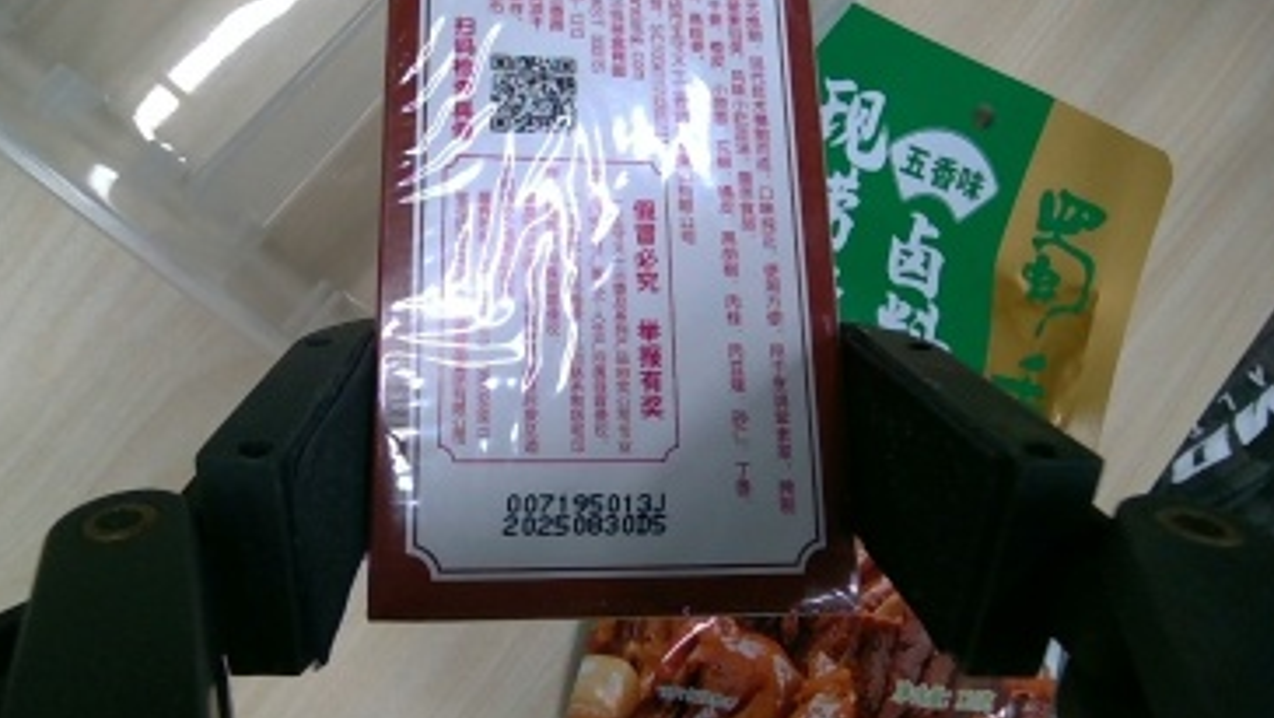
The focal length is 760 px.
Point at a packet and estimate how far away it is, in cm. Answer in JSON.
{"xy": [603, 485], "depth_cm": 8.2}
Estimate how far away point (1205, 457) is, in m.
0.310
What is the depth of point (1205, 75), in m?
0.262
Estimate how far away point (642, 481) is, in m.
0.083
